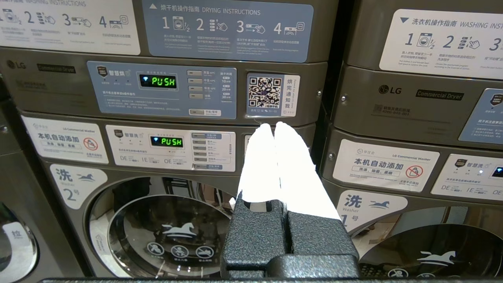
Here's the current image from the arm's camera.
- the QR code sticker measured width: 0.062 m
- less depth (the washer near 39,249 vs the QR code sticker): the QR code sticker
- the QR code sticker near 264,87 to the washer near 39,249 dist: 0.882 m
